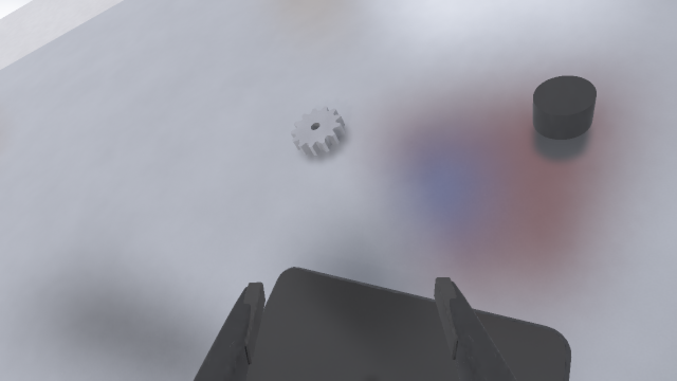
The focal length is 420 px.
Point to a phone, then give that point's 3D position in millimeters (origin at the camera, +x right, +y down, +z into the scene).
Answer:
(382, 336), at (20, 67, 192)

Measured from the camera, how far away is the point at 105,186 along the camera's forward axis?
35.9 cm

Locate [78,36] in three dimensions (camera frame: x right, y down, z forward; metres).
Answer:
(-0.385, -0.228, 0.616)

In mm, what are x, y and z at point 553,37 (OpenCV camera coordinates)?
(142, -101, 274)

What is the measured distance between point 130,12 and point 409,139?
0.527 meters

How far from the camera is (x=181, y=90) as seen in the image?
1.347 feet

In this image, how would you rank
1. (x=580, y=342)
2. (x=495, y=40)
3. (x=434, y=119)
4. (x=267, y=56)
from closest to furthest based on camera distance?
1. (x=580, y=342)
2. (x=434, y=119)
3. (x=495, y=40)
4. (x=267, y=56)

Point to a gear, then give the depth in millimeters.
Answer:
(317,130), 289 millimeters

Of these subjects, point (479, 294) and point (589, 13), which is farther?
point (589, 13)

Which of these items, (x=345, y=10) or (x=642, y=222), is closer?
(x=642, y=222)

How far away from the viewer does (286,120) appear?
12.75 inches

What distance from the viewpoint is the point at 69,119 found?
463 mm

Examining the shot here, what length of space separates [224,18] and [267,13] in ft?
0.201

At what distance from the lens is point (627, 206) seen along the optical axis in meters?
0.194

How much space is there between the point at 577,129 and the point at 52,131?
50.4 cm

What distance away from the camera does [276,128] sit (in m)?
0.322

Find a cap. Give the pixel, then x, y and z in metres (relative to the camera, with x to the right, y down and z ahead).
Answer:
(564, 107), at (0.117, -0.043, 0.216)

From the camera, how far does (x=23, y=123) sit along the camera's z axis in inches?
19.74

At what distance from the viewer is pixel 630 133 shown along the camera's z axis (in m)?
0.215

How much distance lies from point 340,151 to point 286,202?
5.0cm
